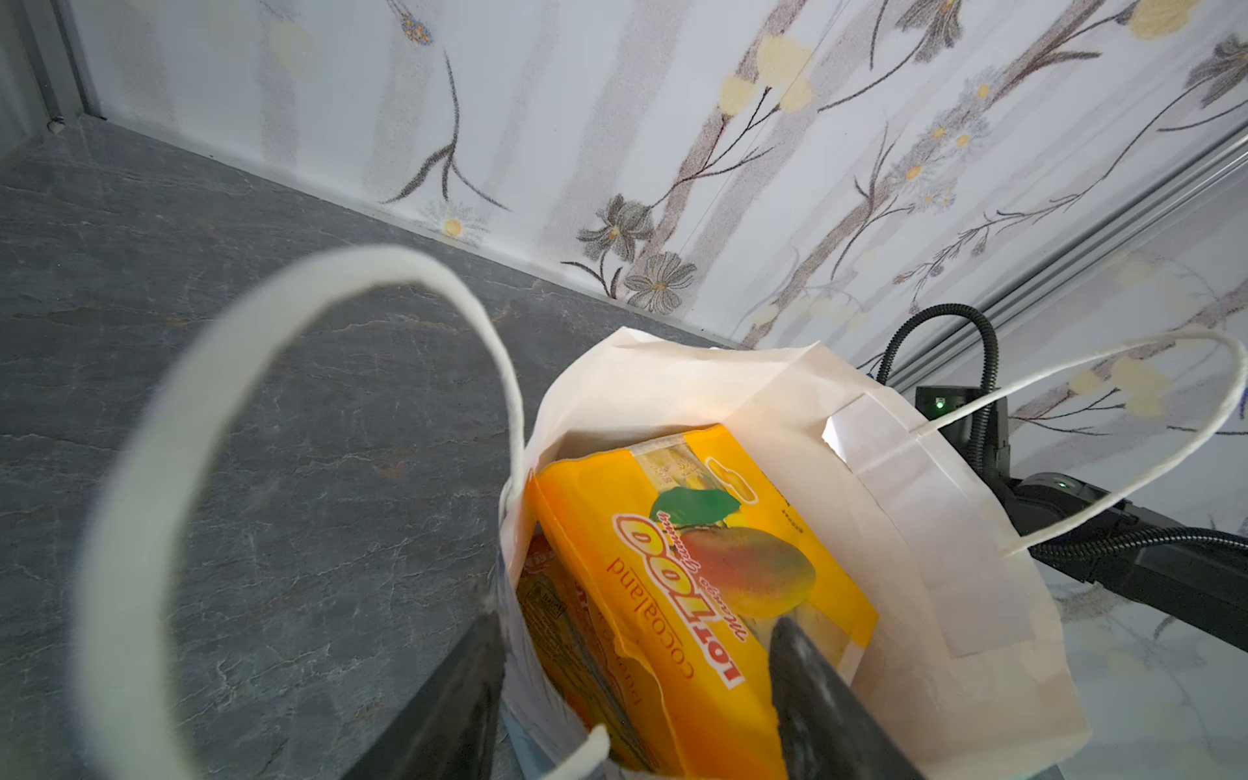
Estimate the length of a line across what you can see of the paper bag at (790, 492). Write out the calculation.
Actual size ≈ 21.8 cm
Endpoints: (596, 345), (1081, 713)
Size in pixels = √((1081 - 596)² + (713 - 345)²) = 609 px
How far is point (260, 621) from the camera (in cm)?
25.4
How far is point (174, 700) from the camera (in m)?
0.222
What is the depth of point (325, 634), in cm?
26.5
